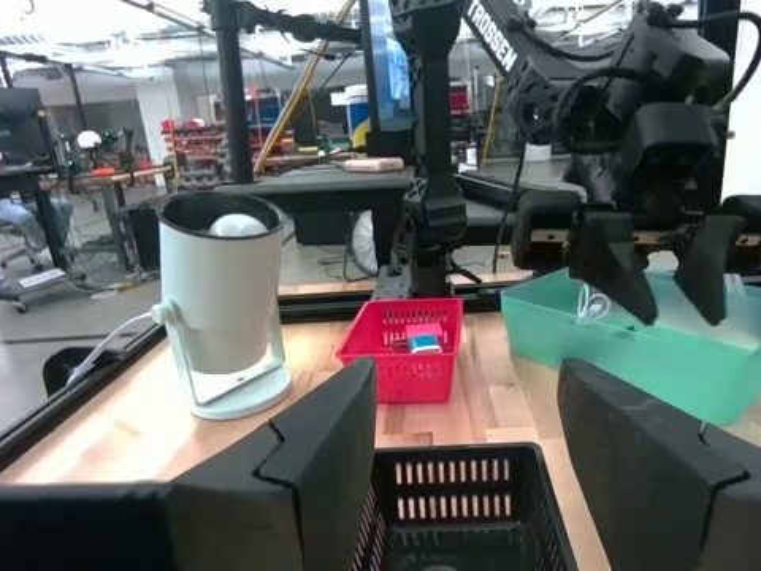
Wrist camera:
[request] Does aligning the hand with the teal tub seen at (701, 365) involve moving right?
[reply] yep
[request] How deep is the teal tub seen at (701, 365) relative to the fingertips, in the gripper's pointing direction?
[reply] about 26.9 centimeters
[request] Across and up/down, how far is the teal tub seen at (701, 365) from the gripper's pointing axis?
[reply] 21.2 centimeters to the right, 14.2 centimeters down
